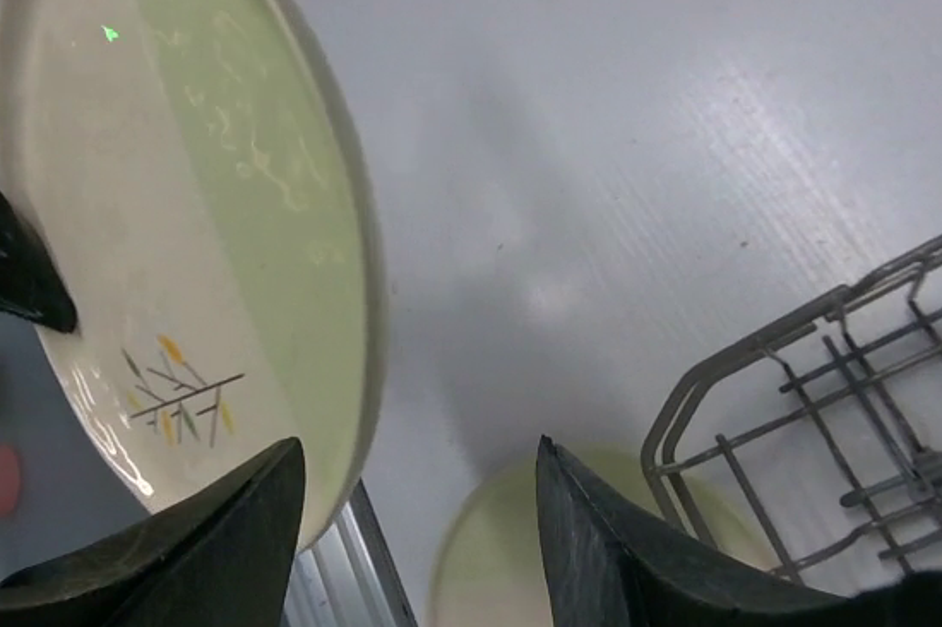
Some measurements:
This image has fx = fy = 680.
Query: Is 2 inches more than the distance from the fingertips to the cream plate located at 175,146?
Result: nope
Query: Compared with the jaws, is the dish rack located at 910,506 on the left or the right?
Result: right
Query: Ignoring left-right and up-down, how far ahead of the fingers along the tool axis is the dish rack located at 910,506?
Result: 2.5 inches
